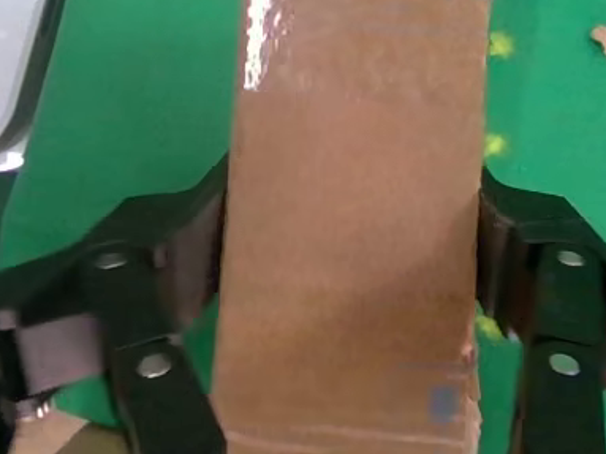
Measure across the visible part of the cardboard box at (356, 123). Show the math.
Actual size ≈ 4.9 cm
Edges: (235, 118), (481, 129)
Apparent size = √((481 − 235)² + (129 − 118)²) = 246 px
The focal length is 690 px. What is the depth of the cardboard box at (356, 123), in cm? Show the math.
Distance from the camera = focal length × actual size / apparent size = 690 × 4.9 / 246 = 13.7 cm
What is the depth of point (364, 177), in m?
0.138
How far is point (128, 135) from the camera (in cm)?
39.2
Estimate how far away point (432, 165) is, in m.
0.138
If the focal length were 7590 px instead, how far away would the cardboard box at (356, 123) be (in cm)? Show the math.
Distance from the camera = focal length × actual size / apparent size = 7590 × 4.9 / 246 = 151.2 cm
